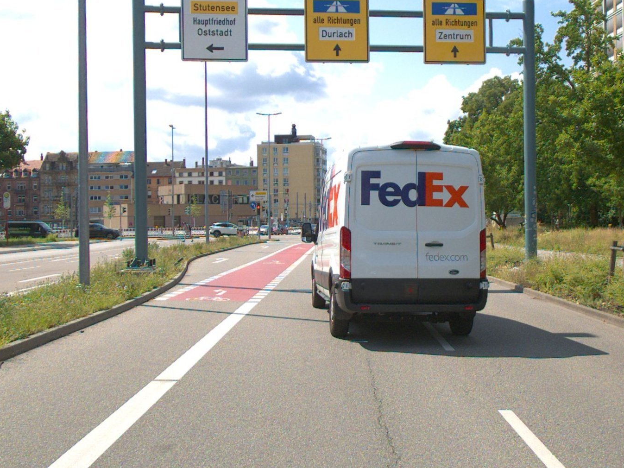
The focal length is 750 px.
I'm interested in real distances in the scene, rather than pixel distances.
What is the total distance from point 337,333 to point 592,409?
4.35m

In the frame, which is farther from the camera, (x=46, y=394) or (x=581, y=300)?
(x=581, y=300)

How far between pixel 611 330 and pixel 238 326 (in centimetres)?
559

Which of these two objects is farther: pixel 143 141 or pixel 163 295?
pixel 143 141

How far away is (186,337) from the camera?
1030 cm

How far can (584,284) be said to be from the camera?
47.7ft

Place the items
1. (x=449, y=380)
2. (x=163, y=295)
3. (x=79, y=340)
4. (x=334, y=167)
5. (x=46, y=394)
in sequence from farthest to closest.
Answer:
1. (x=163, y=295)
2. (x=334, y=167)
3. (x=79, y=340)
4. (x=449, y=380)
5. (x=46, y=394)

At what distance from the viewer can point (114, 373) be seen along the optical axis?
25.8ft

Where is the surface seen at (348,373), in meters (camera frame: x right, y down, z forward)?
(0.37, 1.37, 7.70)

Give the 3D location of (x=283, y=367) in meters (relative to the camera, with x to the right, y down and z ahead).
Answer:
(-0.31, 1.37, 8.12)

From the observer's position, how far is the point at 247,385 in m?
7.26

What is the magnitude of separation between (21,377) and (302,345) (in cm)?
344

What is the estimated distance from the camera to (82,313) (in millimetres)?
11451

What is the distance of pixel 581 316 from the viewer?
12705 millimetres

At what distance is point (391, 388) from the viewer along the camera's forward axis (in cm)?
715

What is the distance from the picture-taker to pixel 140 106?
20042mm

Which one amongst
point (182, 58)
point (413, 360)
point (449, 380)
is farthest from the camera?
point (182, 58)

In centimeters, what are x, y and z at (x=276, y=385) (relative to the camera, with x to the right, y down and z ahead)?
(-34, 138, 720)

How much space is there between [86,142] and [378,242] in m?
7.93

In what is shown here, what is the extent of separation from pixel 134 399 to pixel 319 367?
226 centimetres

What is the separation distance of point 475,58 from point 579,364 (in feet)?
44.9

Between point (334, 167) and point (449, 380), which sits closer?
point (449, 380)

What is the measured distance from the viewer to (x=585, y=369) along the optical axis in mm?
7963
